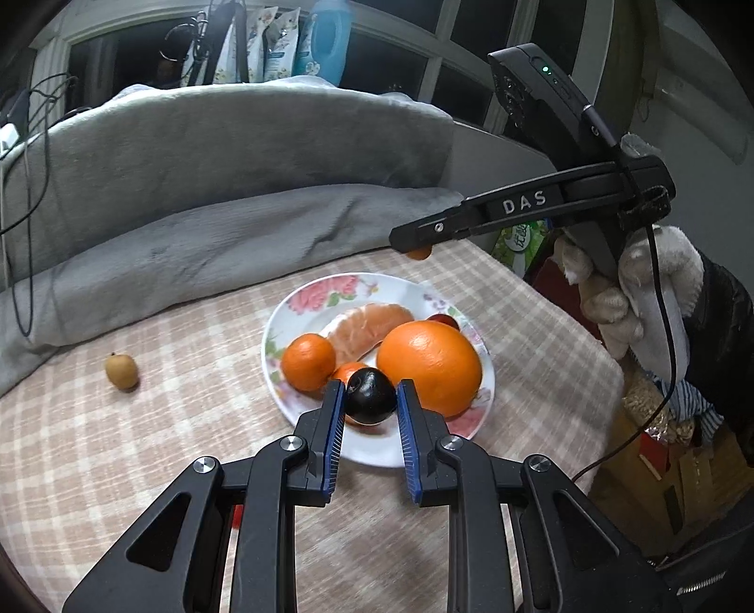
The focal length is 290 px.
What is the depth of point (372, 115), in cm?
29.3
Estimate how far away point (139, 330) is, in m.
0.205
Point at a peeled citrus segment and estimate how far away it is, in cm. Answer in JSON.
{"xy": [370, 321], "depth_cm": 23.6}
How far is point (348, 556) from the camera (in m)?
0.125
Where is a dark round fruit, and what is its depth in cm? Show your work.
Location: (370, 395)
Endpoints: (370, 367), (370, 425)
Span in pixels = 425 - 367 = 58 px
Actual span ≈ 2.6 cm
Depth = focal length × actual span / span in pixels = 290 × 2.6 / 58 = 13.0 cm
